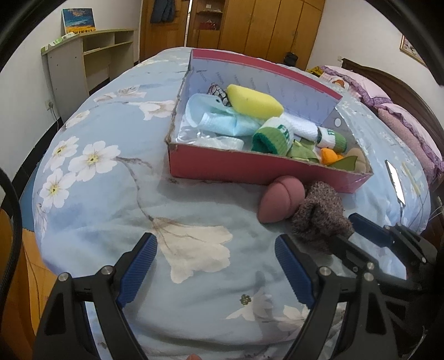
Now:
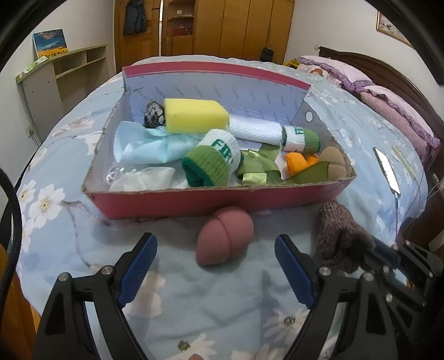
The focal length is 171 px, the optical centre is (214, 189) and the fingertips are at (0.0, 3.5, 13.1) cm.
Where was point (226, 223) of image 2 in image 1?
[288, 186]
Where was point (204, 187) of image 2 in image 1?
[279, 156]
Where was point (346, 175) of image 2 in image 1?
[366, 172]
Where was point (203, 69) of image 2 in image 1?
[260, 67]
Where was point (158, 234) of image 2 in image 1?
[227, 194]
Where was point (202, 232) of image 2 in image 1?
[267, 194]
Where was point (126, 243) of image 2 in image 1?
[194, 200]
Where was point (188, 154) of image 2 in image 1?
[260, 131]
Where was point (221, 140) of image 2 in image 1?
[284, 126]
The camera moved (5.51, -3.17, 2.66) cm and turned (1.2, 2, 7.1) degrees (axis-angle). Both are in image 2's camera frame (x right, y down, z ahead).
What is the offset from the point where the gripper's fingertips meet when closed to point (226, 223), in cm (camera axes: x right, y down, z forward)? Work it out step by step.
Match in image 1: (288, 186)
Lens distortion: too large to triangulate
Estimated depth ≈ 12.0 cm
Right of the camera = (x - centre x) · depth / focal length = (226 - 214) · 12.0 / 171 = 0.8 cm
Down from the camera = (y - centre y) · depth / focal length = (223 - 189) · 12.0 / 171 = 2.4 cm
Offset = (right, down, depth) - fingertips = (0.8, 2.4, 12.0) - (0.0, 3.5, 13.1) = (0.8, -1.1, -1.1) cm
Is that point where the fingertips would close? maybe
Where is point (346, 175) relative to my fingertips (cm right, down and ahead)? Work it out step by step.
Match in image 1: (366, 172)
Lens distortion: too large to triangulate
Estimated depth ≈ 15.6 cm
Right of the camera ≈ 15.4 cm
Down from the camera ≈ -1.6 cm
Offset = (right, down, depth) - fingertips = (15.4, -1.6, 15.6) - (0.0, 3.5, 13.1) = (15.4, -5.1, 2.5) cm
Is that point where the fingertips would close? no
